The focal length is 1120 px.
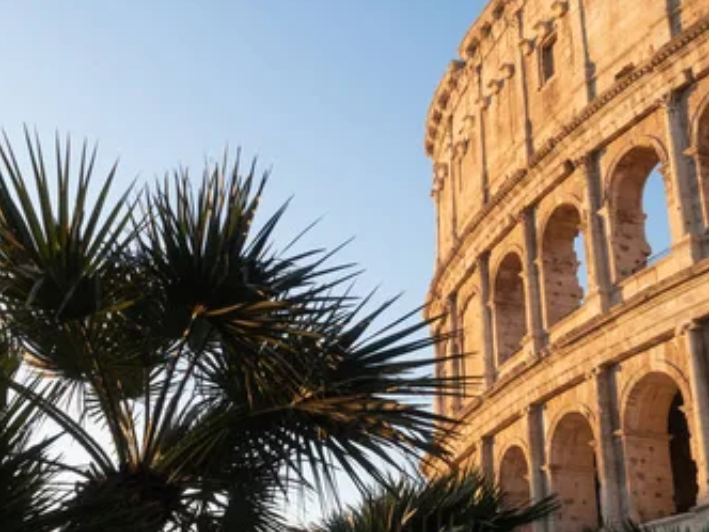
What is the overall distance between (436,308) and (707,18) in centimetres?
1302

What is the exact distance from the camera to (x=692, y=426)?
16.4 metres

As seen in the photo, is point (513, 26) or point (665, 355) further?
point (513, 26)

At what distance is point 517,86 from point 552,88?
152cm

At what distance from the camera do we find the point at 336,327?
735 centimetres

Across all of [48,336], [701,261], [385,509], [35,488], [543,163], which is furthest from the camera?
[543,163]

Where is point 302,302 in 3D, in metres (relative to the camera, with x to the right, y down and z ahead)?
(-0.34, 0.23, 7.24)

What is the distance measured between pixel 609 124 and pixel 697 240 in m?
3.35

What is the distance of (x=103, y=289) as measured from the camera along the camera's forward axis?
274 inches

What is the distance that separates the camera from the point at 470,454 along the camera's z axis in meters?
24.2

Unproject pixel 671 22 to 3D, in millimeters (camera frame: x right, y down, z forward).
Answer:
(5451, -4184, 18935)

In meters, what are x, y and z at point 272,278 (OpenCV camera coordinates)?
(-0.53, 0.08, 7.25)

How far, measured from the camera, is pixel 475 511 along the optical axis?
8447 millimetres

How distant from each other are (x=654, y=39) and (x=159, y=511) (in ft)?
49.5

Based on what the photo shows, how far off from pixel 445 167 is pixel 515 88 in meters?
6.16

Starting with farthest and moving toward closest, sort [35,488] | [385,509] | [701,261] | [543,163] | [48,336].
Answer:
[543,163], [701,261], [385,509], [48,336], [35,488]

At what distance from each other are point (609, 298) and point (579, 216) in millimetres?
2456

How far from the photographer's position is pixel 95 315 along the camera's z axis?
678 centimetres

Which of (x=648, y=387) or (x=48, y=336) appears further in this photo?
(x=648, y=387)

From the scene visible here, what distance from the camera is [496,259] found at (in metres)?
23.9

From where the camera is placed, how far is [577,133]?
20.5 m

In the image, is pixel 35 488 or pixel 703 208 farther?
pixel 703 208

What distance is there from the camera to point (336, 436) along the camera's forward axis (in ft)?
23.7
